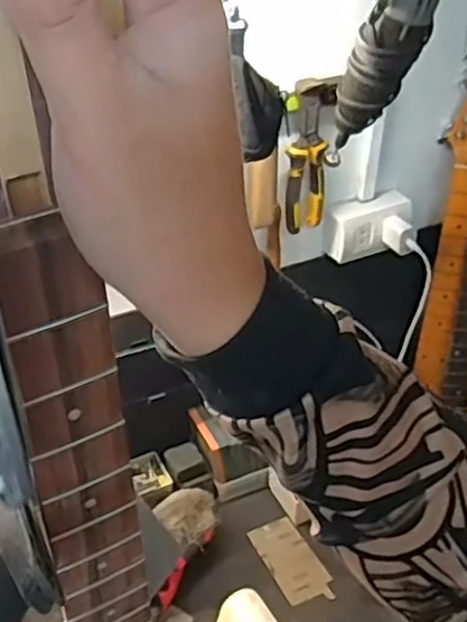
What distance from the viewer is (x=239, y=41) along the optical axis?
642mm

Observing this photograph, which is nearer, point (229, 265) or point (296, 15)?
point (229, 265)

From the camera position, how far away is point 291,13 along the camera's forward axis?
2.775 feet

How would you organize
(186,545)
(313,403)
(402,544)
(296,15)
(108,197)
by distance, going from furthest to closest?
(186,545) > (296,15) > (402,544) > (313,403) > (108,197)

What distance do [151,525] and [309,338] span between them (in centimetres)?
71.2

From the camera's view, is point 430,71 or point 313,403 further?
point 430,71

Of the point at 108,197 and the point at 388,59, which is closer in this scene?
the point at 108,197

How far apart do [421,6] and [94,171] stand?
0.584m

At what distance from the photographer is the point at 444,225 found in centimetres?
109.3

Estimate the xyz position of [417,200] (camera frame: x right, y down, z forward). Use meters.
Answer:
(0.273, -0.168, 1.091)

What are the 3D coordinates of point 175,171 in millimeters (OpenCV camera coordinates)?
(-19, -44, 214)

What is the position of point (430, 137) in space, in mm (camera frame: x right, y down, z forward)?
(285, -257, 1062)

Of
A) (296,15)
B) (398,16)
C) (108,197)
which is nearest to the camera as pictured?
(108,197)

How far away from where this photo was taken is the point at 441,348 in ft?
3.757

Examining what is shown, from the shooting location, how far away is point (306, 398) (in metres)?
0.270

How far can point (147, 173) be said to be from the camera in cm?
20.9

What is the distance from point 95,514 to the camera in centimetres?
32.5

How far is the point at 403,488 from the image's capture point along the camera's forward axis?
30.8 cm

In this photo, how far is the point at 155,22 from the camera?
0.208 m

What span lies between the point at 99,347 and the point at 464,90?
91.7 centimetres

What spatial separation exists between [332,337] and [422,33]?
1.761 ft

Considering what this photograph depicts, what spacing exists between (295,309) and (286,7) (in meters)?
0.674

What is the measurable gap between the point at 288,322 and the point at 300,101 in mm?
678
